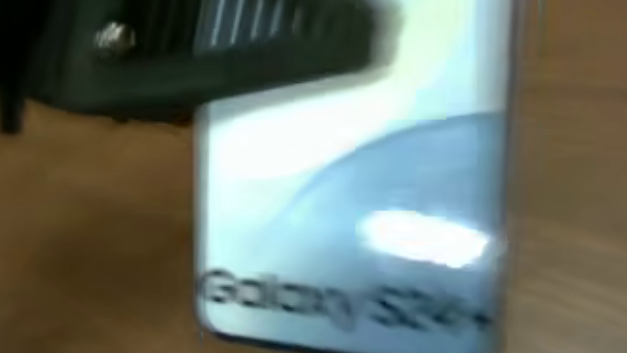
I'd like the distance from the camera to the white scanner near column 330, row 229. white scanner not visible
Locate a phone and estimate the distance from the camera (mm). column 390, row 181, 133 millimeters
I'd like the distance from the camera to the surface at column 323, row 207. 139 millimeters
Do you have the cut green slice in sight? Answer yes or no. no
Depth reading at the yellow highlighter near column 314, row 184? not found
